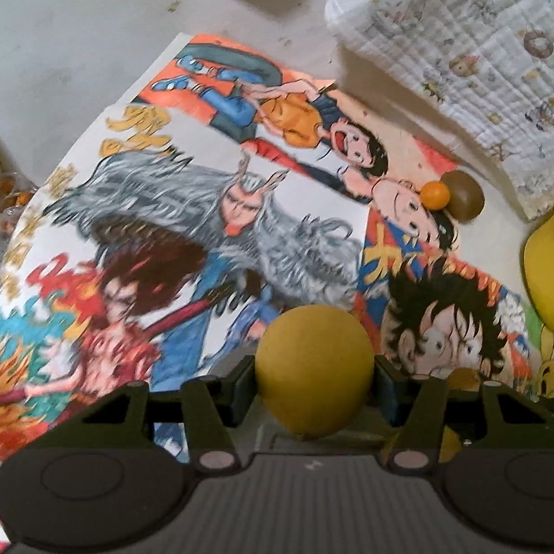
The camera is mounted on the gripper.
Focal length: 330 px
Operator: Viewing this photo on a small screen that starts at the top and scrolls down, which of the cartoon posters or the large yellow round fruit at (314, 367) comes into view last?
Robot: the large yellow round fruit
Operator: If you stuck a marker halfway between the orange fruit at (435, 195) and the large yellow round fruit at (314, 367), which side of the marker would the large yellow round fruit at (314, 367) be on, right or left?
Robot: left
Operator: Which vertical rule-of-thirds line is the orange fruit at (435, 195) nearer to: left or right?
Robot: right
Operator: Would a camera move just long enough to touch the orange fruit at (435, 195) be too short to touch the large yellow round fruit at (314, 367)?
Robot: no
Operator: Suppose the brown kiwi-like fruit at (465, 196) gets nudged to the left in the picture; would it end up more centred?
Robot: yes
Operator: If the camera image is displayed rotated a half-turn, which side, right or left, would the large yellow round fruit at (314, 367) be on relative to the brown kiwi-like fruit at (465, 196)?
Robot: right
